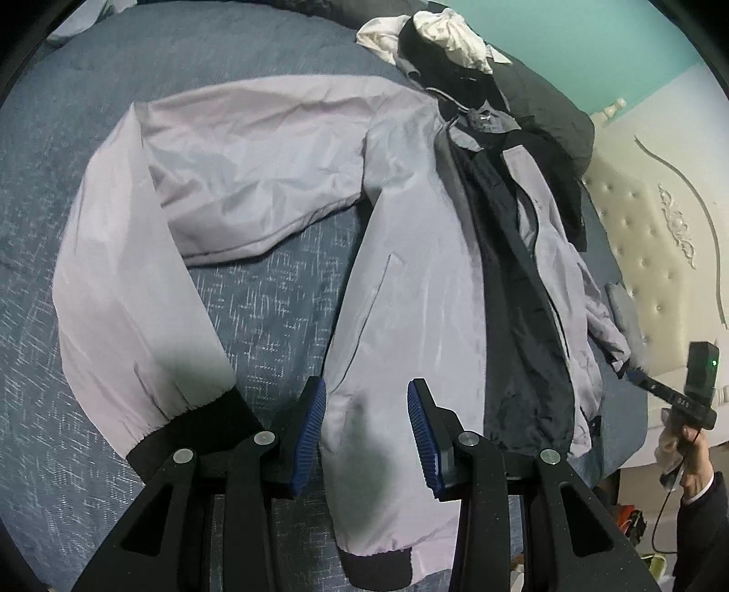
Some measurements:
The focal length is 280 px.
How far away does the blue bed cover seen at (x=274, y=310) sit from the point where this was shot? 184 mm
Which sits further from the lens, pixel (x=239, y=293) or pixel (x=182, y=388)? pixel (x=239, y=293)
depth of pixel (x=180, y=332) 98 mm
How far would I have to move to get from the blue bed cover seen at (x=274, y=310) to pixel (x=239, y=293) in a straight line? 27 mm
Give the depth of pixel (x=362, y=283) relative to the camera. 194 mm
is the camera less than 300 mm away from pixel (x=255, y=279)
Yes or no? yes
